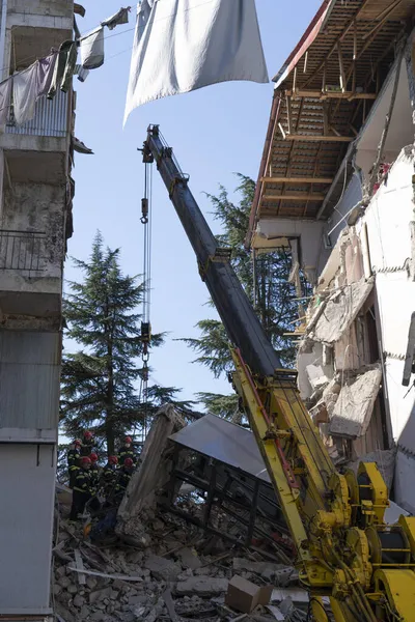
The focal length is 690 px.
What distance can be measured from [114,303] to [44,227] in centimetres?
1658

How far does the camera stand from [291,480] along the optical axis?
1029 centimetres

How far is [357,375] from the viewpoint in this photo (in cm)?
1773

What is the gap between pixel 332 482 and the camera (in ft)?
30.6

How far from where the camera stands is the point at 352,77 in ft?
59.8

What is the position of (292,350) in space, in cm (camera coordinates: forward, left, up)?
(3133, -385, -182)

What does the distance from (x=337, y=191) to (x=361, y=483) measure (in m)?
15.2

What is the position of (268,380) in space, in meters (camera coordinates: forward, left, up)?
(12.38, -1.09, -1.26)

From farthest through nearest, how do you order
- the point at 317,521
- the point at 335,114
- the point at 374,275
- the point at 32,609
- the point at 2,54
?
1. the point at 335,114
2. the point at 374,275
3. the point at 2,54
4. the point at 32,609
5. the point at 317,521

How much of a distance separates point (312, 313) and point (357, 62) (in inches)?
300

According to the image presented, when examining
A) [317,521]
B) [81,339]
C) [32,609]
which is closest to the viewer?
[317,521]

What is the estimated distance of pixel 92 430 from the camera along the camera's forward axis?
27.6 meters

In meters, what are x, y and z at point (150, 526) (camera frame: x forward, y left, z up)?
(15.58, 1.28, -4.87)

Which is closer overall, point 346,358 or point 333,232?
point 346,358

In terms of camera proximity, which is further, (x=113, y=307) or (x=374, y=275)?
(x=113, y=307)

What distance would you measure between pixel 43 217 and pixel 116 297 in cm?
1650

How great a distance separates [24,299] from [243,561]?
7.04 meters

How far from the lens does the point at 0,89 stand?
11742 millimetres

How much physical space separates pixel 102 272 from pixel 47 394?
59.3ft

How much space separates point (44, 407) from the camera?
1279 cm

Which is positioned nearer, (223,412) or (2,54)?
(2,54)

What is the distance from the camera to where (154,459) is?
1551 cm

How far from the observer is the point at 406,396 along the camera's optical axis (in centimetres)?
1449
